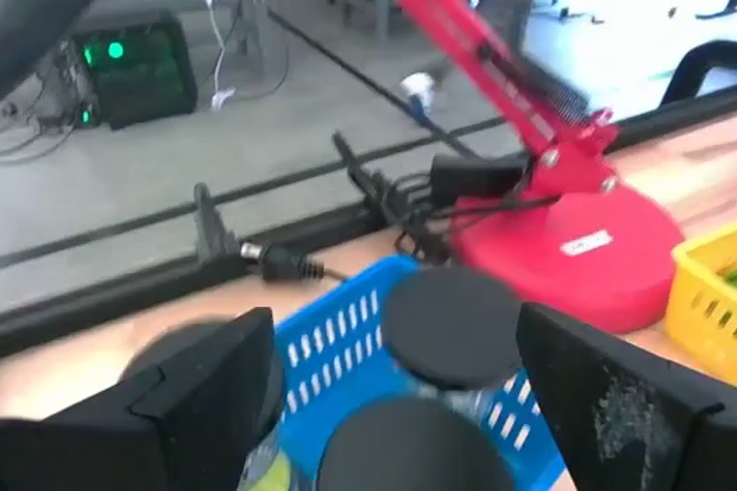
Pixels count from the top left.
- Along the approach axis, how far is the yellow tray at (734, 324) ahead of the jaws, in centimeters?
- Approx. 8.4 cm.
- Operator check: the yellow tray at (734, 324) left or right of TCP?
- Right.
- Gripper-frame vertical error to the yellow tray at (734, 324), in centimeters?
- 4.9 cm down.
